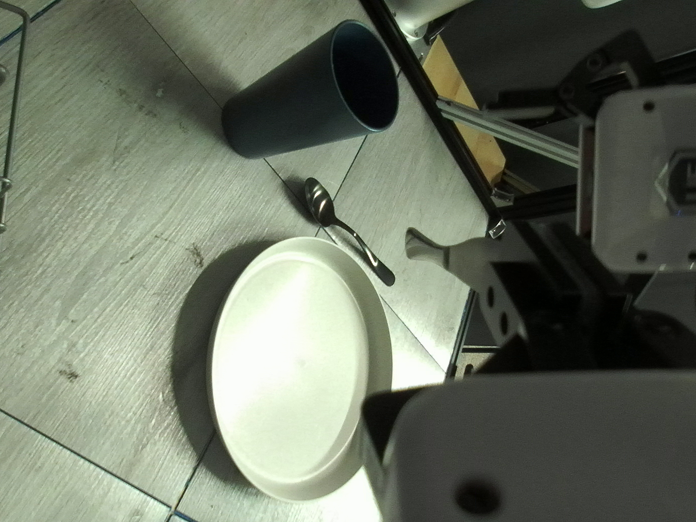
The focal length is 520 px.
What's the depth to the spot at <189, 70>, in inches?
18.5 inches
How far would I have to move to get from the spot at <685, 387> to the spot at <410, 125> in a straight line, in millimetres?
709 millimetres
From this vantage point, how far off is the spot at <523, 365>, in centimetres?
11.0 centimetres
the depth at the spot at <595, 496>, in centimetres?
6.5 centimetres
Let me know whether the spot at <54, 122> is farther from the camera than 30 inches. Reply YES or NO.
NO
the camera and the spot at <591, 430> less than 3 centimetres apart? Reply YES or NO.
NO
